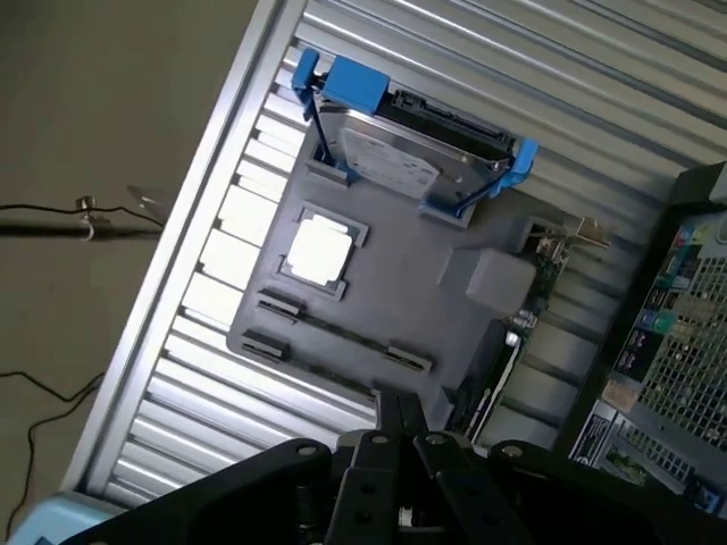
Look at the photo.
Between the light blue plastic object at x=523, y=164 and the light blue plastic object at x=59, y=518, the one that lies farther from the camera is the light blue plastic object at x=59, y=518.
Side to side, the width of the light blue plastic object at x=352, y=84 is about 27 mm.
